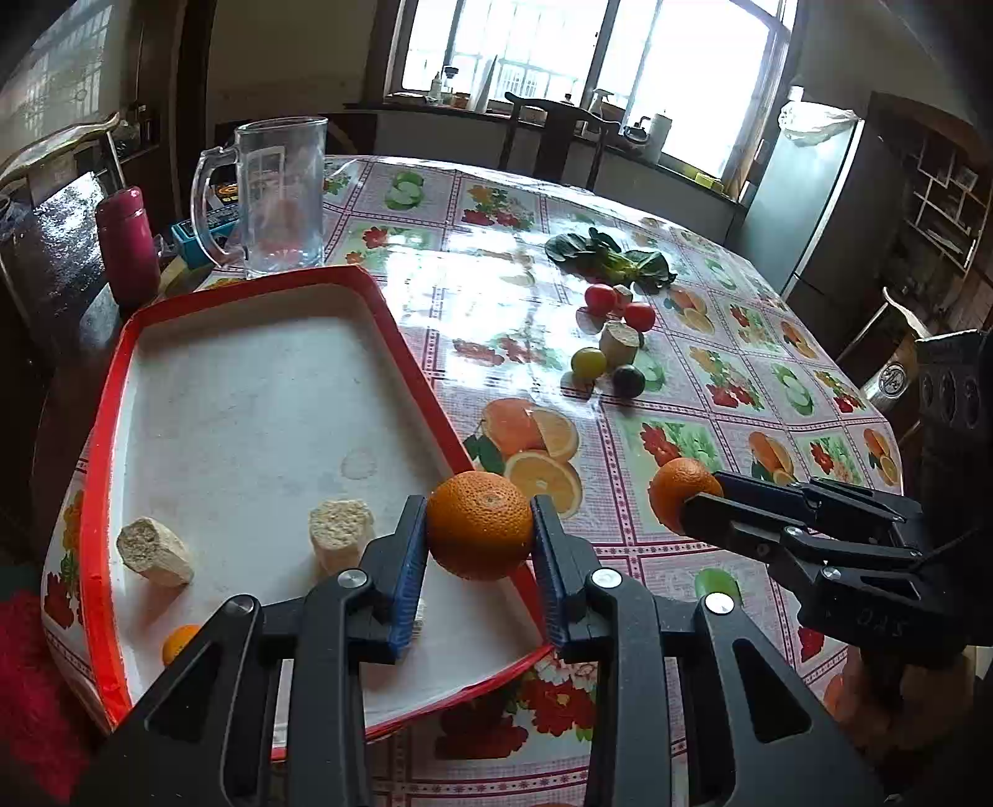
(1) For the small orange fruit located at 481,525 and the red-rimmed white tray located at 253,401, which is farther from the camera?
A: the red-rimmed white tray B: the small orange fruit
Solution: A
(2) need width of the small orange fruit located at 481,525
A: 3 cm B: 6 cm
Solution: A
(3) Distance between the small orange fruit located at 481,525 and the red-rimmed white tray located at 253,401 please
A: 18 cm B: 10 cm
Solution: A
